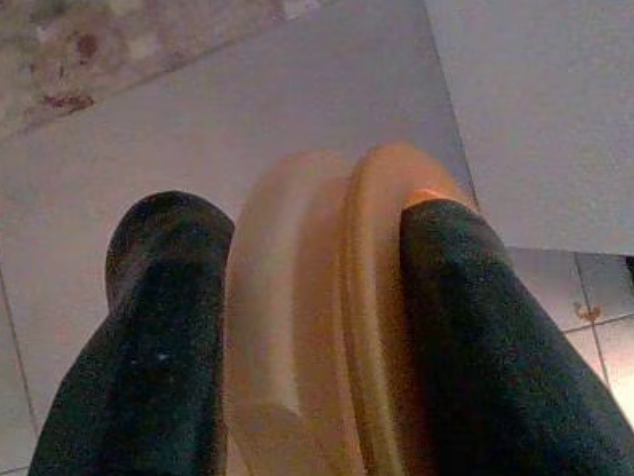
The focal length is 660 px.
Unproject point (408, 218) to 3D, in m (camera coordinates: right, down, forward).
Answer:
(0.012, -0.003, 0.085)

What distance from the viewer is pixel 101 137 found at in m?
0.62

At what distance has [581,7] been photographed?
397mm

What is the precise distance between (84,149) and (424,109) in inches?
13.41

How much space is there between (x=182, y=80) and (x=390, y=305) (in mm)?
595

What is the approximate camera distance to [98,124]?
622mm

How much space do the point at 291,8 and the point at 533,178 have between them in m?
0.29

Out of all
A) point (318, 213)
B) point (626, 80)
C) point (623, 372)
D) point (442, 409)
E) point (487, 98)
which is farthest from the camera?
point (623, 372)

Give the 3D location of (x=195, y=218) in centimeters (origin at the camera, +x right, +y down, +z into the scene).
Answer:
(-1.7, -0.3, 8.9)

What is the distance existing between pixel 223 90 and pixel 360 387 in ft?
1.96

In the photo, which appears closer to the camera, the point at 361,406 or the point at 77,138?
the point at 361,406

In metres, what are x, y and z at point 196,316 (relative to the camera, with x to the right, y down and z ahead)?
(-0.012, 0.008, 0.066)

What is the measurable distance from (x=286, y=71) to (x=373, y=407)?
1.980 feet

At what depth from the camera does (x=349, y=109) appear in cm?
64.7

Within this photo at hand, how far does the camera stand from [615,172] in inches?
16.37

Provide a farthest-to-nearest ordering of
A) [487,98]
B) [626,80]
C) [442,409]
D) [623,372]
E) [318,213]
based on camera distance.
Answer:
[623,372] > [487,98] > [626,80] > [318,213] > [442,409]

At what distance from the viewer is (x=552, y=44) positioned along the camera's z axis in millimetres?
440

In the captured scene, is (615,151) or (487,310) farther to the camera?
(615,151)

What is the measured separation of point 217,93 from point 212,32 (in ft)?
0.20

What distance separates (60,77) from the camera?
617mm

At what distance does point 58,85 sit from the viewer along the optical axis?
0.62m

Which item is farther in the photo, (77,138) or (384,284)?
(77,138)

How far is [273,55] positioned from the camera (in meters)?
0.64
